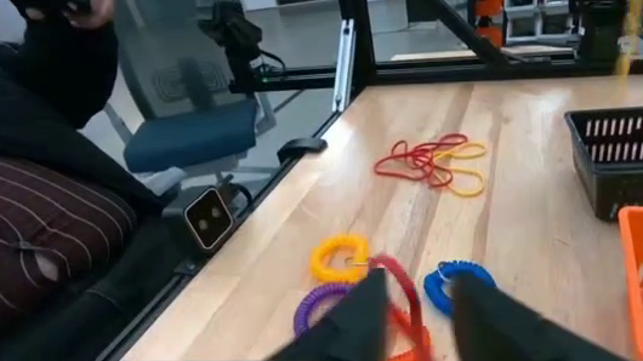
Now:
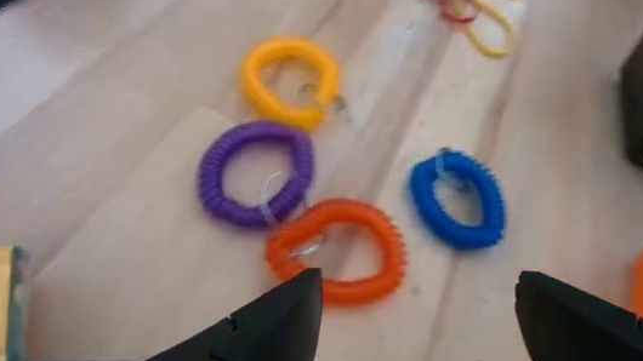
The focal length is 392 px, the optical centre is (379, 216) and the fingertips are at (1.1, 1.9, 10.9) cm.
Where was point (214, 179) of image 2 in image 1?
[302, 322]
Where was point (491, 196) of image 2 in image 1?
[486, 281]
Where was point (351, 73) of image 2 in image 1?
[376, 241]
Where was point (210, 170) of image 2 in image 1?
[300, 317]
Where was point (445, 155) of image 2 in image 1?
[444, 266]
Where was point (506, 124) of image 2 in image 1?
[490, 234]
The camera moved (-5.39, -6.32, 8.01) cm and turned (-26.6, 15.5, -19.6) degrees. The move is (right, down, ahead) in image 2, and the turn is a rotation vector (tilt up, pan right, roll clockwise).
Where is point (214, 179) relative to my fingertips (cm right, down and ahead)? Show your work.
Match in image 1: (302, 322)
Lens distortion: small
With the camera's turn undone = (302, 322) rotated by (26.6, -15.5, 19.6) degrees = (180, 85)
Shift in y = 85 - 179 = -94 px
Pixels from centre = 85 - 216 = -131 px
Depth = (focal length * move down - pixels from centre * move ahead) / shift = (392 * (-6.32) - (-131) * 8.01) / (-94) = (-2477.44 - (-1049.31)) / (-94) = -1428.13 / (-94) = 15.2 cm
Right of the camera = (x - centre x) * depth / focal length = (214 - 379) * 15.2 / 392 = -6.4 cm
Down from the camera = (y - centre y) * depth / focal length = (179 - 216) * 15.2 / 392 = -1.4 cm
From the fingertips = (right, down, depth) - fingertips = (-6.4, -1.4, 15.2) - (1.1, 1.9, 10.9) = (-7.5, -3.3, 4.3) cm
Between the fingers? no
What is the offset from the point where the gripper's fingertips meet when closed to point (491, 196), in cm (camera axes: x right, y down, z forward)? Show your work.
Match in image 1: (486, 281)
Lens distortion: small
With the camera's turn undone = (486, 281) rotated by (26.6, -15.5, 19.6) degrees = (382, 112)
Shift in x = 382 - 491 = -109 px
Pixels from centre = 382 - 379 = 3 px
Depth = (focal length * move right - pixels from centre * move ahead) / shift = (392 * (-5.39) - 3 * 8.01) / (-109) = (-2112.88 - 24.03) / (-109) = -2136.91 / (-109) = 19.6 cm
Right of the camera = (x - centre x) * depth / focal length = (491 - 379) * 19.6 / 392 = 5.6 cm
Down from the camera = (y - centre y) * depth / focal length = (196 - 216) * 19.6 / 392 = -1.0 cm
From the fingertips = (right, down, depth) - fingertips = (5.6, -1.0, 19.6) - (1.1, 1.9, 10.9) = (4.5, -2.9, 8.7) cm
Between the fingers? no
